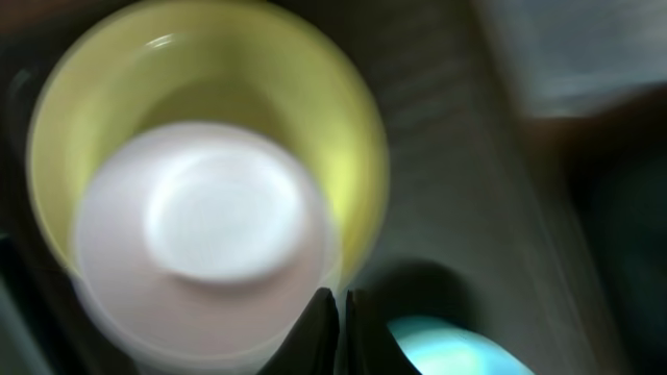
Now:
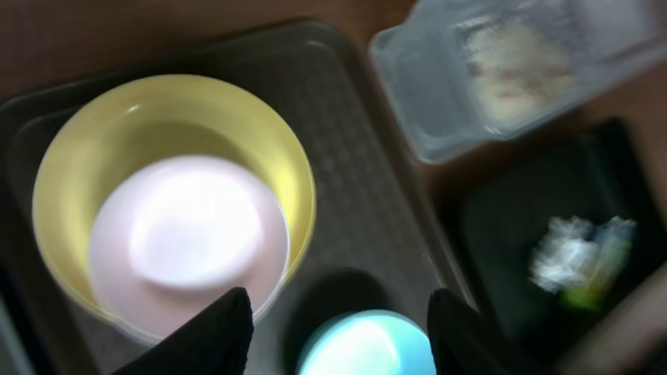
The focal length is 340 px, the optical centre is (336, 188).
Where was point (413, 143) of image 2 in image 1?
[542, 83]
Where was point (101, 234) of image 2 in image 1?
[111, 221]
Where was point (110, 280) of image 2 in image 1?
[124, 279]
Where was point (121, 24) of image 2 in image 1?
out of view
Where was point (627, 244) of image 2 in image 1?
out of view
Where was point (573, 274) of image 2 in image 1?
out of view
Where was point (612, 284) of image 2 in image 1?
out of view
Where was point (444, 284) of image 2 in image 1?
[565, 289]
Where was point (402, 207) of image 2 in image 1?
[515, 181]
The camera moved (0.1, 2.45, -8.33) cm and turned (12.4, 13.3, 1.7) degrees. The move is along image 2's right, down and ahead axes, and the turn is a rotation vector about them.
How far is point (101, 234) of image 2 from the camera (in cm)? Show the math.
Same point in image 1: (111, 221)
Lens distortion: small
Corrected for the turn = (111, 221) rotated by (-12.4, -13.3, -1.7) degrees = (-42, 325)
Disparity in x = -42 − 101 = -143 px
Pixels from centre = -42 − 336 = -378 px
Depth = (focal length × move right − pixels from centre × move ahead) ÷ disparity = (340 × 0.1 − (-378) × (-8.33)) ÷ (-143) = (34 − 3148.74) ÷ (-143) = -3114.74 ÷ (-143) = 21.8 cm
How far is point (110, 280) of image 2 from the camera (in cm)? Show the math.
Same point in image 1: (124, 279)
Lens distortion: small
Corrected for the turn = (124, 279) rotated by (-12.4, -13.3, -1.7) degrees = (-35, 406)
Disparity in x = -35 − 110 = -145 px
Pixels from centre = -35 − 336 = -371 px
Depth = (focal length × move right − pixels from centre × move ahead) ÷ disparity = (340 × 0.1 − (-371) × (-8.33)) ÷ (-145) = (34 − 3090.43) ÷ (-145) = -3056.43 ÷ (-145) = 21.1 cm
